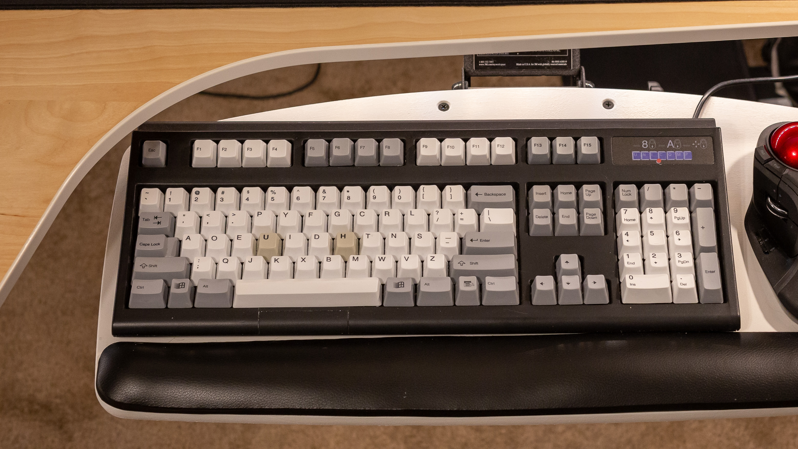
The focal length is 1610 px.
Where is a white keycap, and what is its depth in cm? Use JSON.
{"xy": [309, 293], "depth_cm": 121.2}
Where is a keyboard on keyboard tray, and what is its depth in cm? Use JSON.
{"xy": [423, 228], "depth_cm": 123.7}
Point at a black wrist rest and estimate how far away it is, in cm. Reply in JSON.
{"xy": [530, 370], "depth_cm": 119.8}
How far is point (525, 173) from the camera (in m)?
1.261
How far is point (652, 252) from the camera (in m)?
1.230
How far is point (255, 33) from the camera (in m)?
1.237
